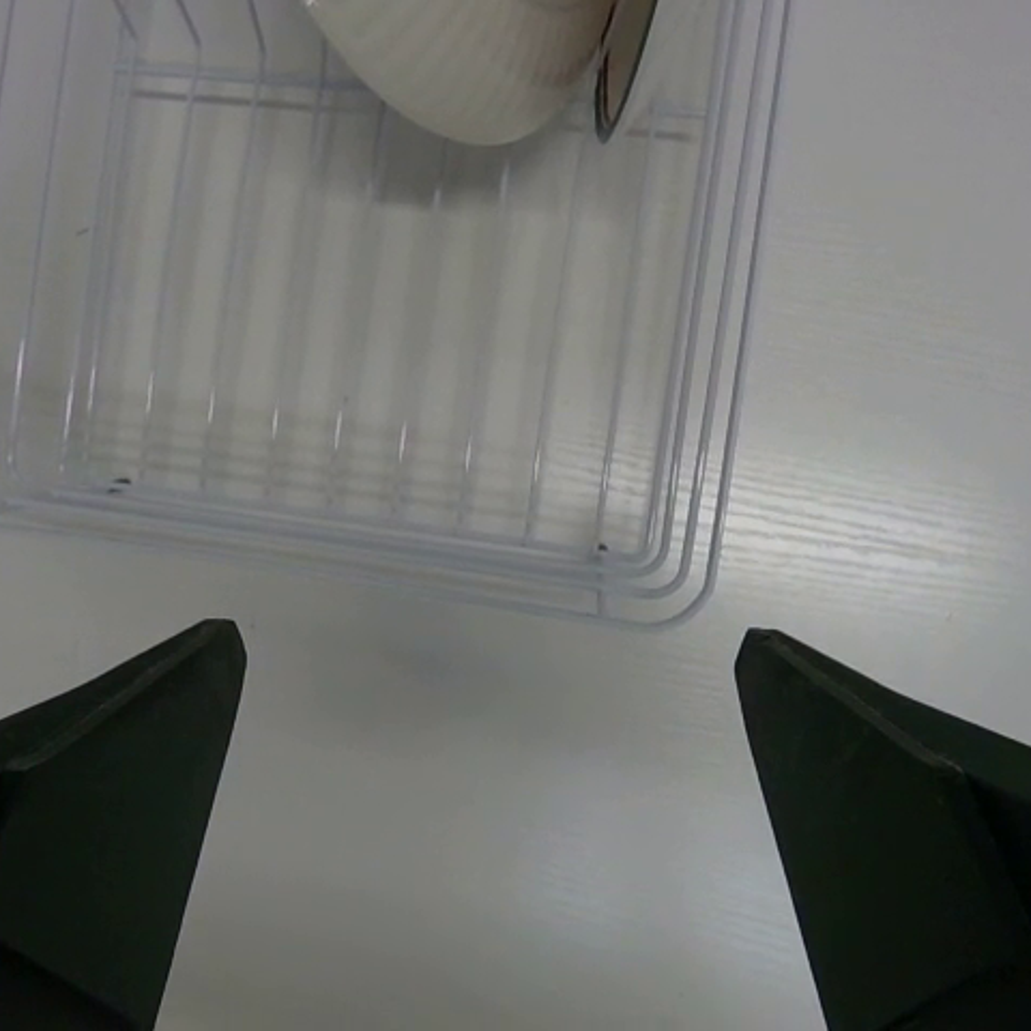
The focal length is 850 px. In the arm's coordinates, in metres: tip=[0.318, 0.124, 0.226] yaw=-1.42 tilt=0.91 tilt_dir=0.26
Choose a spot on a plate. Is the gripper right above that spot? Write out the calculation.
Plate: pixel (475, 69)
Going straight down, the gripper lands at: (563, 599)
Error right in the image ≈ -0.023 m
Error up in the image ≈ 0.184 m
Image right, in the arm's axes = (cos(yaw), sin(yaw)) = (cos(-1.42), sin(-1.42)) = (0.150, -0.989)
Image up, in the arm's axes = (-sin(yaw), cos(yaw)) = (0.989, 0.150)
Move = error right · image right + error up · image up = -0.023 · (0.150, -0.989) + 0.184 · (0.989, 0.150) = (0.179, 0.050) m
New position = tip + move = (0.318, 0.124) + (0.179, 0.050) = (0.497, 0.174) m
Distance to move = √(0.179² + 0.050²) = 0.186 m
Lined up (within 0.02 m)? 0.186 ≥ 0.02, so no
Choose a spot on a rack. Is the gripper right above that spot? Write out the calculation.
Rack: pixel (205, 306)
Going straight down, the gripper lands at: (563, 599)
Error right in the image ≈ -0.172 m
Error up in the image ≈ 0.141 m
Image right, in the arm's axes = (cos(yaw), sin(yaw)) = (cos(-1.42), sin(-1.42)) = (0.150, -0.989)
Image up, in the arm's axes = (-sin(yaw), cos(yaw)) = (0.989, 0.150)
Move = error right · image right + error up · image up = -0.172 · (0.150, -0.989) + 0.141 · (0.989, 0.150) = (0.114, 0.191) m
New position = tip + move = (0.318, 0.124) + (0.114, 0.191) = (0.432, 0.315) m
Distance to move = √(0.114² + 0.191²) = 0.222 m
Lined up (within 0.02 m)? 0.222 ≥ 0.02, so no
